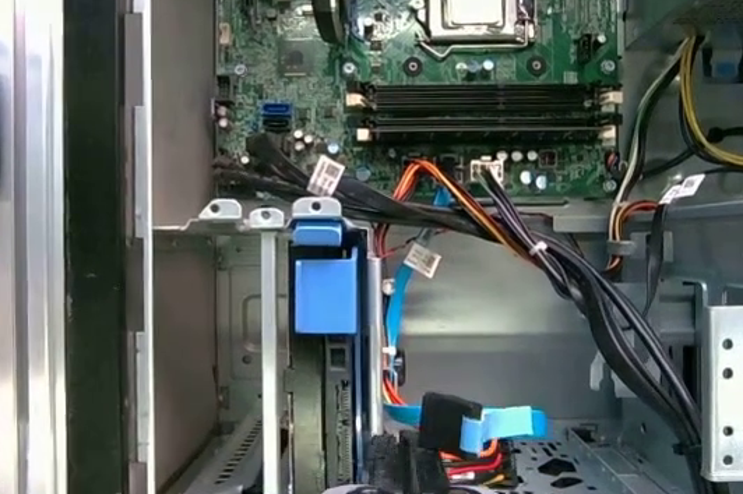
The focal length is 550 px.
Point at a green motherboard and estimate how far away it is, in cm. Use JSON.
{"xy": [465, 48], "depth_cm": 33.3}
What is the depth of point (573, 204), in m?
0.343
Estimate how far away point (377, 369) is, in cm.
20.7
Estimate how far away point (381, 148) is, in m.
0.333
